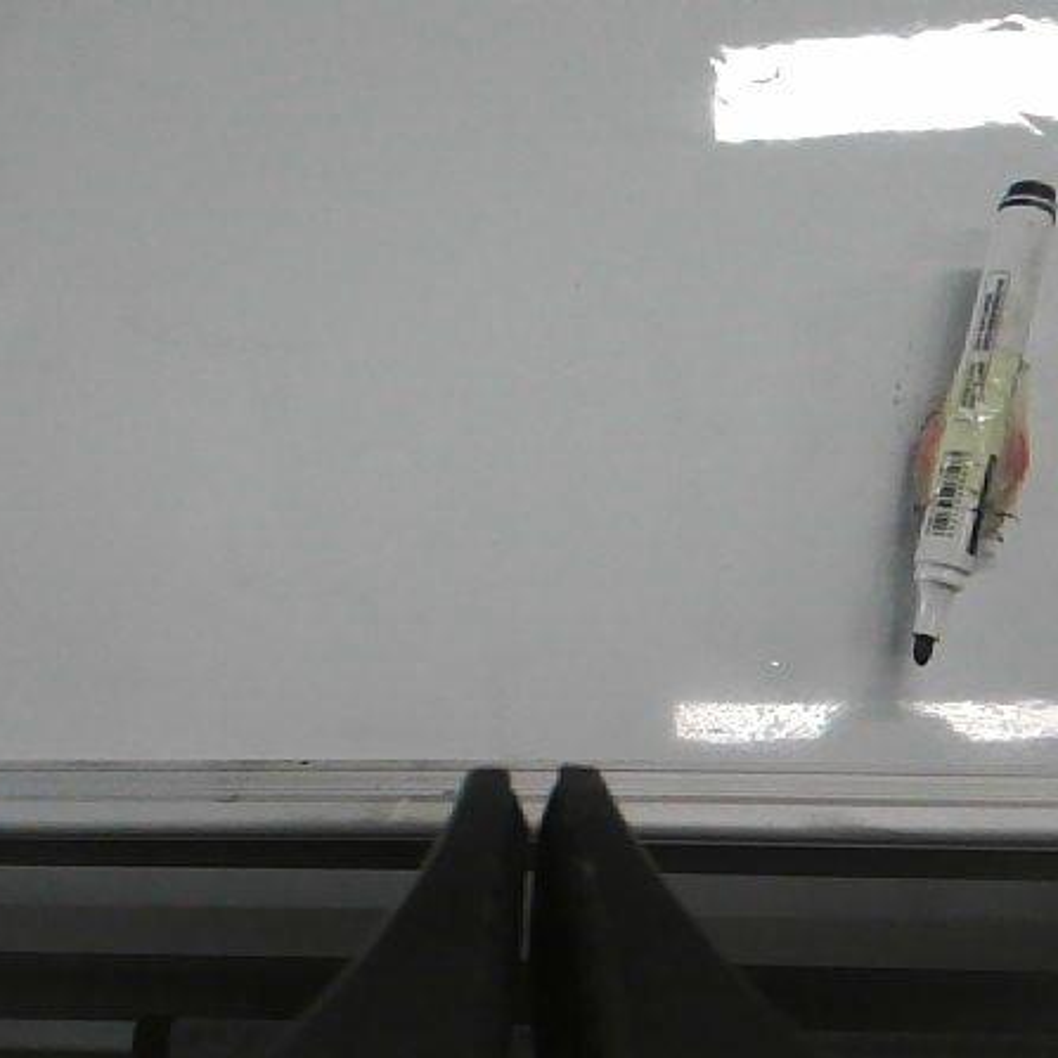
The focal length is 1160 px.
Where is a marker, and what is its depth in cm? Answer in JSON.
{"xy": [973, 448], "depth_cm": 31.2}
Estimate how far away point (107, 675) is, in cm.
33.0
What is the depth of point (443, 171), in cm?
36.7
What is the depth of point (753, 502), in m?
0.334
